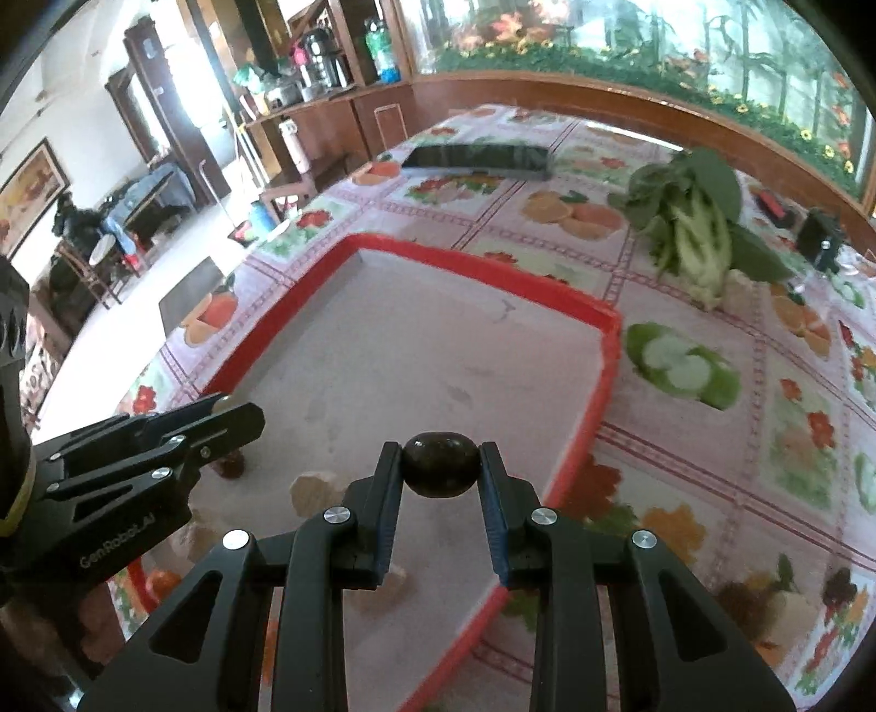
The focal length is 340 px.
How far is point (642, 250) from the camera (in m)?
0.216
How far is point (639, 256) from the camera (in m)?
0.213
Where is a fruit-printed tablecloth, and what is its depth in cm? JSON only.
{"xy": [712, 438], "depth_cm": 13.4}
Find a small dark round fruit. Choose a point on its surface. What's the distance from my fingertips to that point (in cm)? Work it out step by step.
Where the fingertips would meet: at (437, 458), depth ≈ 12.9 cm
Small dark round fruit: at (441, 464), depth ≈ 10.9 cm
Forward = object depth − fingertip depth = 10.9 − 12.9 = -2.0 cm
Right of the fingertips ≈ 0.1 cm
Down from the fingertips ≈ -0.3 cm
Distance = √(forward² + right² + down²) = √((-2.0)² + 0.1² + (-0.3)²) = 2.0 cm
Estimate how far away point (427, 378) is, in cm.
18.7
